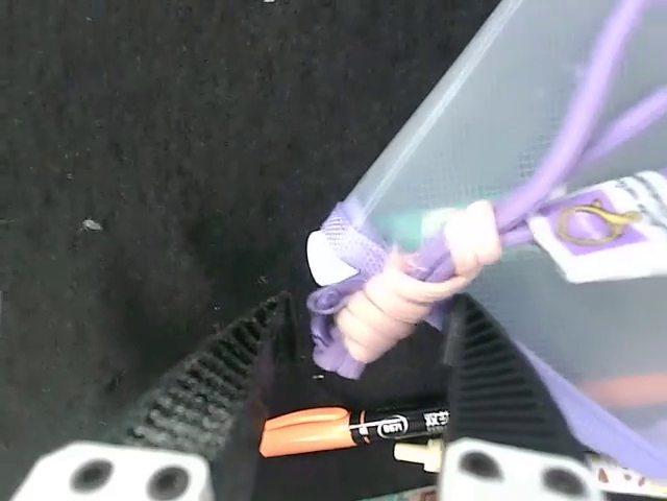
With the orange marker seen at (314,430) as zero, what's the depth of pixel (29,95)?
About 1.7 inches
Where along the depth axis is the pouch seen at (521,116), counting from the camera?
About 5.9 inches
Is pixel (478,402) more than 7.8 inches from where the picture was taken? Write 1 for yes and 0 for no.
0
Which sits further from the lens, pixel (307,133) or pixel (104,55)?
Pixel (104,55)
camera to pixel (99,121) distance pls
About 8.4 inches
